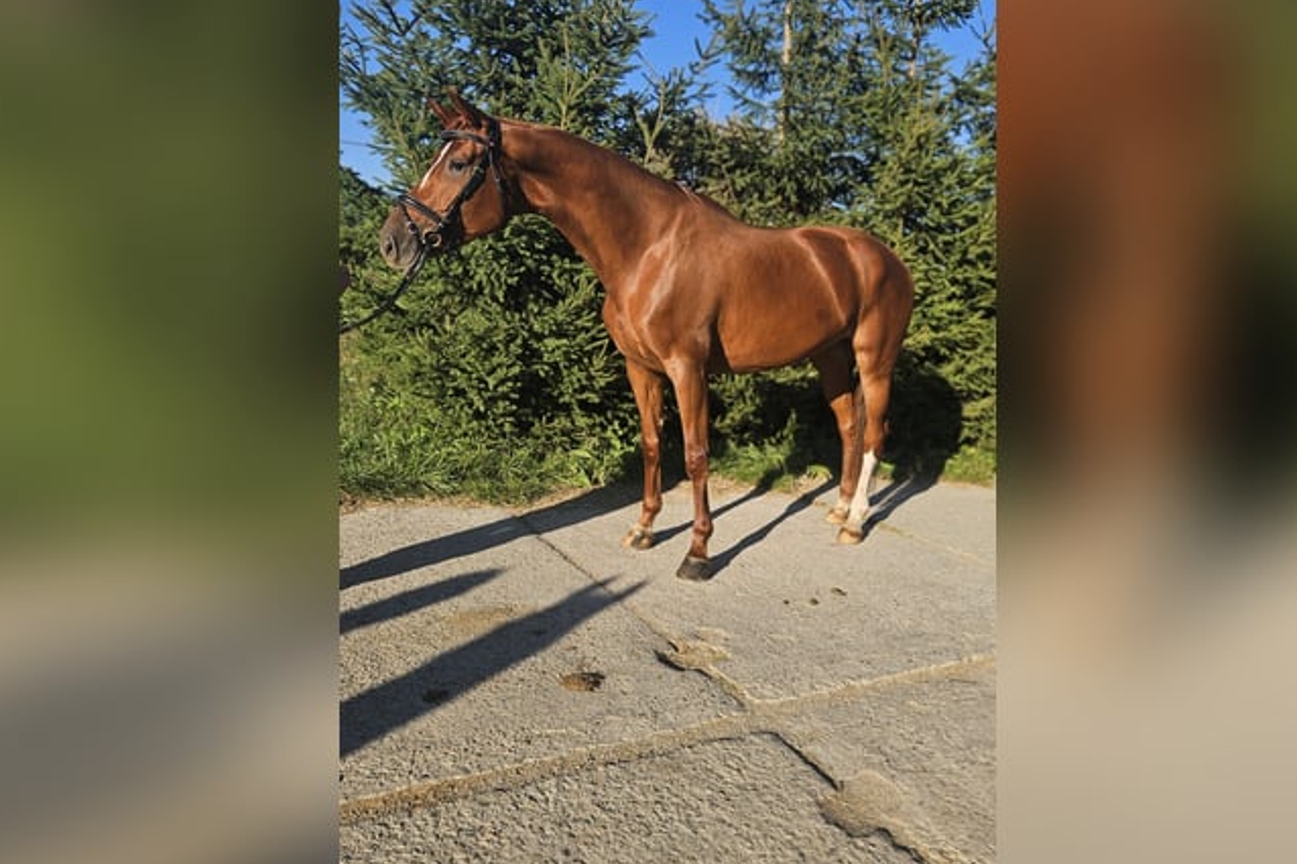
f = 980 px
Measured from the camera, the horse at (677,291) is 4.34 m away.
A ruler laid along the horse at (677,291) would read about 2.32 m.
